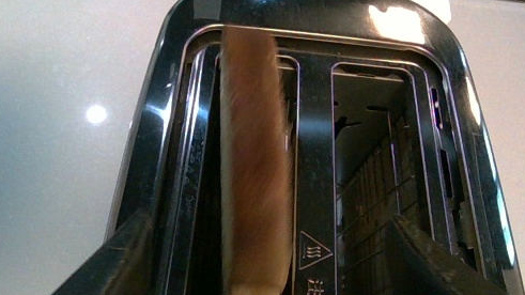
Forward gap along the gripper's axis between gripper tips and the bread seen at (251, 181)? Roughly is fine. approximately 2 cm
